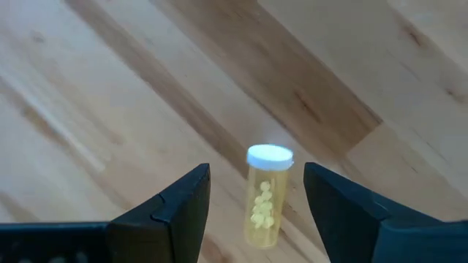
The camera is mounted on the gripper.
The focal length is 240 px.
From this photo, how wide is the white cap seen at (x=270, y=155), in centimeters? 1.7 cm.
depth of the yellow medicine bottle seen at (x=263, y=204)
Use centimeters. 16.1 cm.
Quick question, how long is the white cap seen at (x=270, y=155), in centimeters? 2.9 cm.
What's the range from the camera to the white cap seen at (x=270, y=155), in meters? 0.147 m.
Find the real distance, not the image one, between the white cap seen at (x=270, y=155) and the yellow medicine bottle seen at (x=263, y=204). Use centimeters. 3.8 cm.
